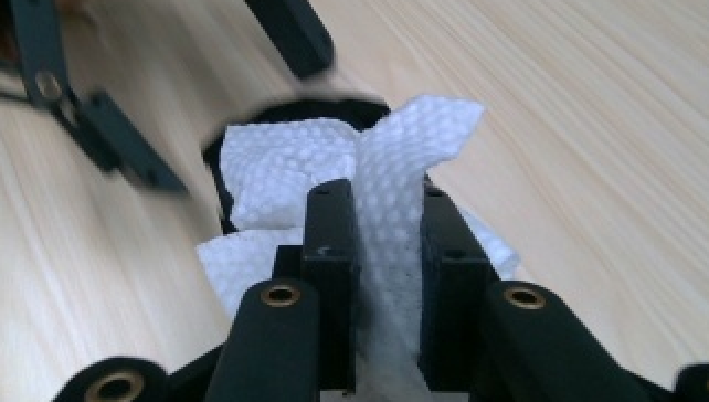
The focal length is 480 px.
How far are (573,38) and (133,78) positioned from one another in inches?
8.75

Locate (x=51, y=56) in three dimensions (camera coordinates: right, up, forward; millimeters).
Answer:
(-83, 39, 124)

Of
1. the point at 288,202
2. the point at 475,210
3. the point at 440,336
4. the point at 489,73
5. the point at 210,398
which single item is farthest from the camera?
the point at 489,73

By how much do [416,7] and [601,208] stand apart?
5.40 inches

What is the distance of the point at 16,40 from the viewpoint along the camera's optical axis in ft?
0.390

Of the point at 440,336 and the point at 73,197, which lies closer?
the point at 440,336

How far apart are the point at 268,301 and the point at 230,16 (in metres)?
0.203

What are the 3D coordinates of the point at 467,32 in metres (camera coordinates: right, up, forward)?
(0.058, 0.088, 0.250)

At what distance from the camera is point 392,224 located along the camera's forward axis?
0.267 ft

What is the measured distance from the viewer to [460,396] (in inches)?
3.06

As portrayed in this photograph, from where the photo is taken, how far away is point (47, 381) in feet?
0.450

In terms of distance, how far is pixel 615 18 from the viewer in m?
0.274

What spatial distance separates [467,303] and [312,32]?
132 millimetres

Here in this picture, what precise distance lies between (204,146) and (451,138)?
0.439ft

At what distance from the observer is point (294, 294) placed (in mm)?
66

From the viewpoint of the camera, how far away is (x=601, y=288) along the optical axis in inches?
7.11

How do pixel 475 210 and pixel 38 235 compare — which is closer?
pixel 38 235

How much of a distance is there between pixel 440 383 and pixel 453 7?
0.756ft

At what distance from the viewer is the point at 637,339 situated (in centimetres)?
17.2

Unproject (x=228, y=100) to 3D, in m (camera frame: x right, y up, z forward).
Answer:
(-0.054, 0.043, 0.203)

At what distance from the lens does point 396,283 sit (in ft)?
0.267

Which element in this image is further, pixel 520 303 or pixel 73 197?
pixel 73 197

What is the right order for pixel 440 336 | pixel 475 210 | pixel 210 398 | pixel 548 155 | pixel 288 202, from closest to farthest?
pixel 210 398 < pixel 440 336 < pixel 288 202 < pixel 475 210 < pixel 548 155
